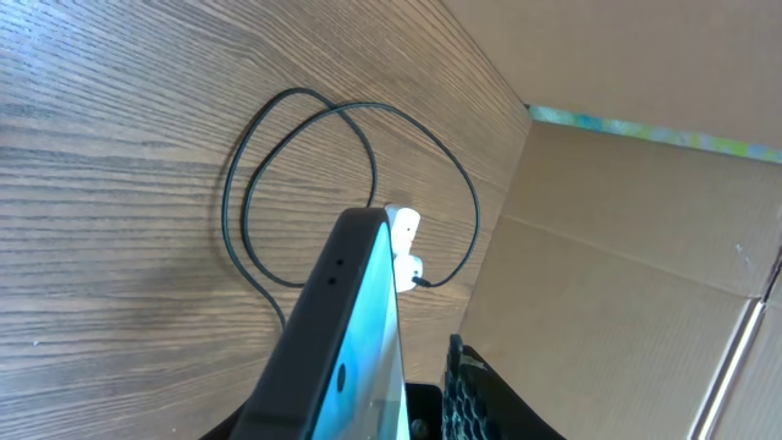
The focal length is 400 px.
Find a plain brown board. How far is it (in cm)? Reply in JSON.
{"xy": [601, 331], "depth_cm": 72.8}
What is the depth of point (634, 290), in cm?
70.6
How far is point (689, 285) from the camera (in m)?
0.663
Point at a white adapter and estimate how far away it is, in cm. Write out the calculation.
Pixel: (403, 215)
Endpoints: (402, 207), (413, 287)
Span in the image = √((413 − 402)² + (287 − 207)²) = 81 px
Physical span ≈ 10.5 cm
Distance = focal length × physical span / span in the image = 400 × 10.5 / 81 = 51.9 cm
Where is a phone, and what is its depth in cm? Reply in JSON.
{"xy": [330, 390], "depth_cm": 5.1}
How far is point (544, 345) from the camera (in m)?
0.781
